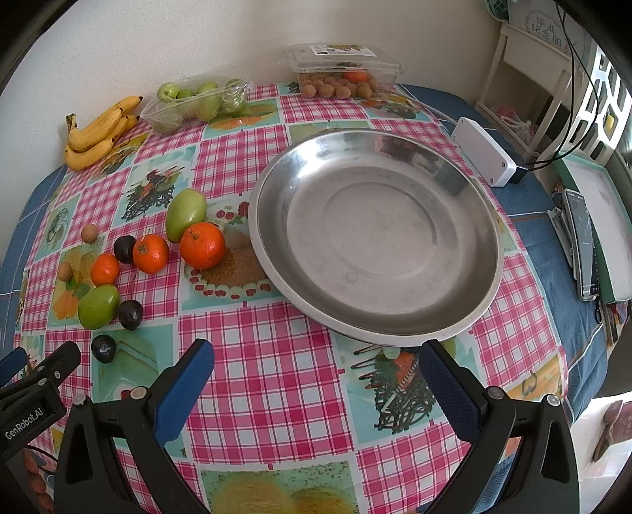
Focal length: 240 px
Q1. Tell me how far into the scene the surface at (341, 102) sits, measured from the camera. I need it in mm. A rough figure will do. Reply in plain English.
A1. The distance from the camera to the surface at (341, 102) is 333 millimetres.

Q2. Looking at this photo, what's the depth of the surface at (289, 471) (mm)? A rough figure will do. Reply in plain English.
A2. The camera is separated from the surface at (289, 471) by 129 millimetres.

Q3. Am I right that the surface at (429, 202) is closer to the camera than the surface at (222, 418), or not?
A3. nope

